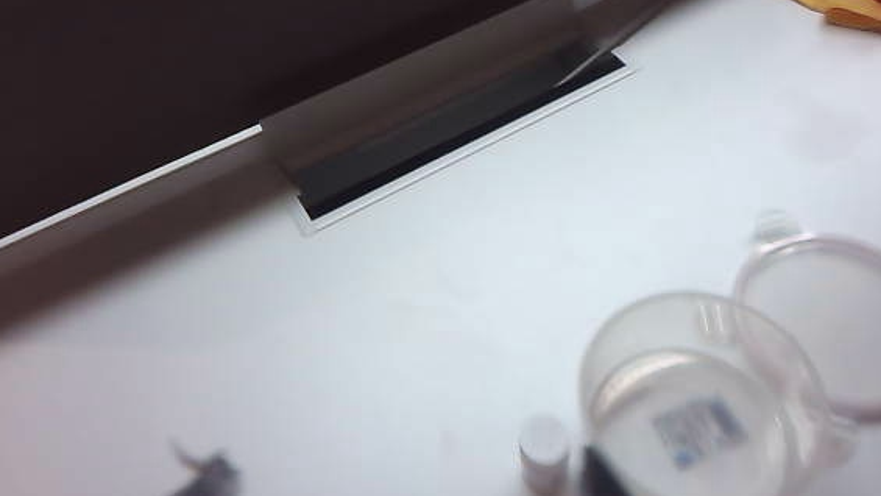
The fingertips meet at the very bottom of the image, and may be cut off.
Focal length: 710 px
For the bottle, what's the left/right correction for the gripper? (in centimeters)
right 5.1 centimeters

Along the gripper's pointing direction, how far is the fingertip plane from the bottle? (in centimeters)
approximately 25.0 centimeters

